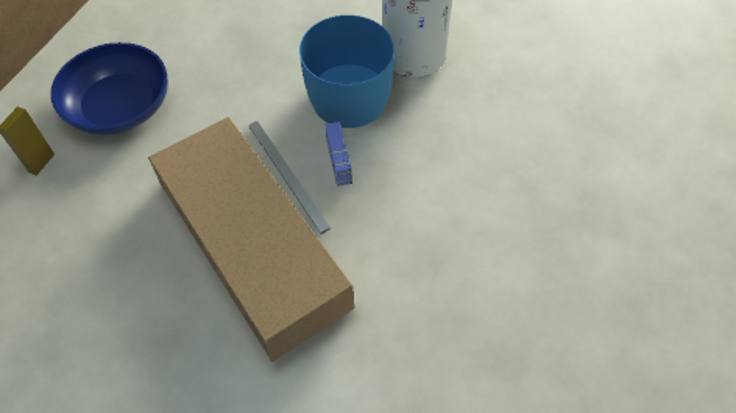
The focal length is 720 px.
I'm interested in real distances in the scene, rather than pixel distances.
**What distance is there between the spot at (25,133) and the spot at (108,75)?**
0.114 meters

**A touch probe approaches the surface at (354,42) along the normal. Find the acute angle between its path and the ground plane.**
4 deg

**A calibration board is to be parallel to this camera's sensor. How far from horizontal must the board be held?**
31 deg

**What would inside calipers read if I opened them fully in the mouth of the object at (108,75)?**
0.099 meters

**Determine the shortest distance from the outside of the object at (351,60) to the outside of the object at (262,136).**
0.051 meters

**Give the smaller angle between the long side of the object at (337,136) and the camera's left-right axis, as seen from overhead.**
78 deg

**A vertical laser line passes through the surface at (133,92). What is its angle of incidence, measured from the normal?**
0 deg

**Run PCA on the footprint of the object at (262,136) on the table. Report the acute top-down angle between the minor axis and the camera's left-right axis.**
31 deg

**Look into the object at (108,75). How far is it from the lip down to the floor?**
0.024 meters

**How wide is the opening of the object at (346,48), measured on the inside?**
0.083 meters

